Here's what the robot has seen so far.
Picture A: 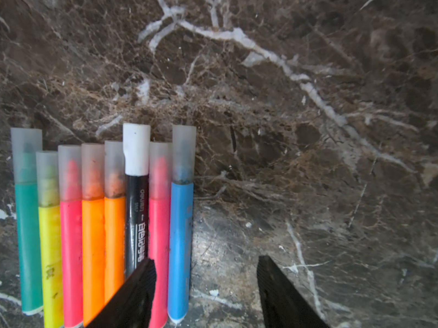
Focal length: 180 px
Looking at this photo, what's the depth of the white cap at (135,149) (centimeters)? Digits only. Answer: 11.5
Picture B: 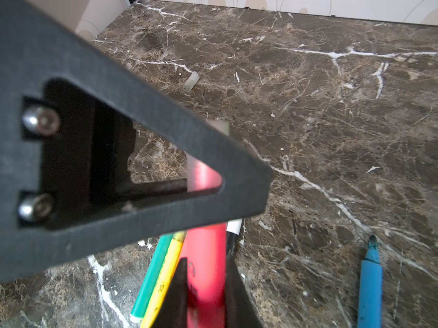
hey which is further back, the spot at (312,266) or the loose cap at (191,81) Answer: loose cap at (191,81)
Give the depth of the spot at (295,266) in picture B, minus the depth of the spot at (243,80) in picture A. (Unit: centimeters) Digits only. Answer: 7.7
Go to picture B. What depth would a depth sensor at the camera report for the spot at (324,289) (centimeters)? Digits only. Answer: 18.7
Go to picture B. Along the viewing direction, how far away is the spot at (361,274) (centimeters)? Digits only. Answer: 18.4
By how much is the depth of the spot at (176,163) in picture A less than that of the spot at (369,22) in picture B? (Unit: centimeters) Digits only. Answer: 21.6
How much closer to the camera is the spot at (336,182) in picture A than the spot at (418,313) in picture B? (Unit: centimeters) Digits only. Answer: 3.9
